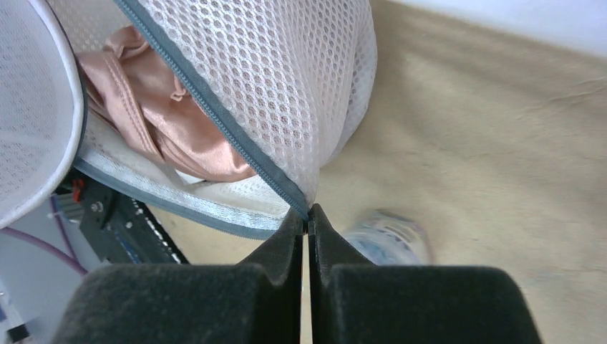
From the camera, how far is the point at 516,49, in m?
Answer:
The depth is 0.158 m.
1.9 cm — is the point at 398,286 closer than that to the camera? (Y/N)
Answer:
N
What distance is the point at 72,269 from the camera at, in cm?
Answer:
Somewhere near 45.9 cm.
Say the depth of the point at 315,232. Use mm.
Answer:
Estimated at 103 mm.
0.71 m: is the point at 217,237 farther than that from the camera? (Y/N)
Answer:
N
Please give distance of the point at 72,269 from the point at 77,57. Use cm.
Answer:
43.5 cm or so.
